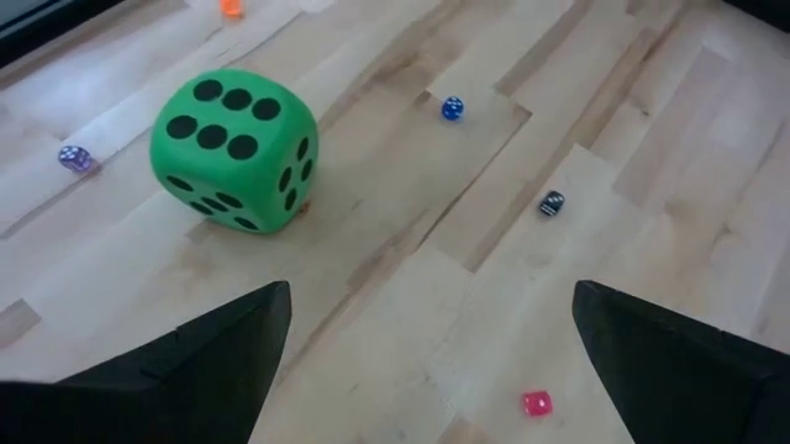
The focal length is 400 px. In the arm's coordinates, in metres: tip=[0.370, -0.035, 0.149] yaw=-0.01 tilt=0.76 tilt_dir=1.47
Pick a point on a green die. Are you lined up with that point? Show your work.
Green die: at (235, 136)
Where the gripper would land if lowered vertically: (393, 355)
Gap right in the image ~ -0.095 m
Gap up in the image ~ 0.110 m
Image right, in the arm's axes = (cos(yaw), sin(yaw)) = (cos(-0.01), sin(-0.01)) = (1.000, -0.010)
Image up, in the arm's axes = (-sin(yaw), cos(yaw)) = (0.010, 1.000)
Move = gap right * image right + gap up * image up = -0.095 * (1.000, -0.010) + 0.110 * (0.010, 1.000) = (-0.094, 0.111) m
New position = tip + move = (0.370, -0.035) + (-0.094, 0.111) = (0.276, 0.076) m
Length of the move = sqrt((-0.094)**2 + 0.111**2) = 0.145 m
Lined up (within 0.02 m)? 0.145 >= 0.02, so no
